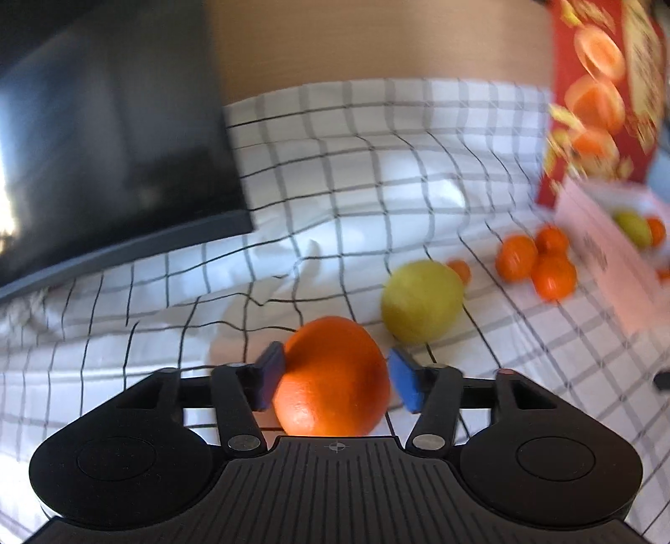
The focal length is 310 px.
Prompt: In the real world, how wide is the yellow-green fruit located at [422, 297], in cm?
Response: 5.5

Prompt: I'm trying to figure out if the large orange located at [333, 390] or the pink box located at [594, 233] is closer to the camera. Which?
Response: large orange

